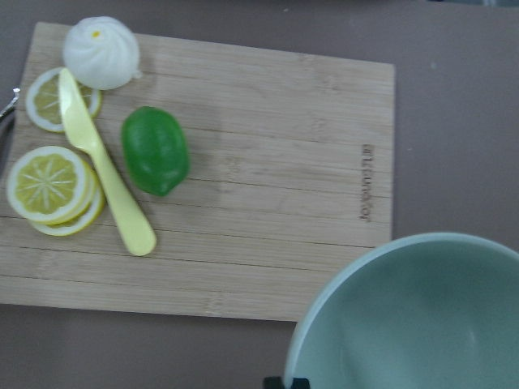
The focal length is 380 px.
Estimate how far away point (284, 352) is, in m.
0.311
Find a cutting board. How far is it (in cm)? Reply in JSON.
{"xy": [284, 198], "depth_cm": 32.5}
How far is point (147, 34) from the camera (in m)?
0.353
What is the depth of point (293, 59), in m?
0.355
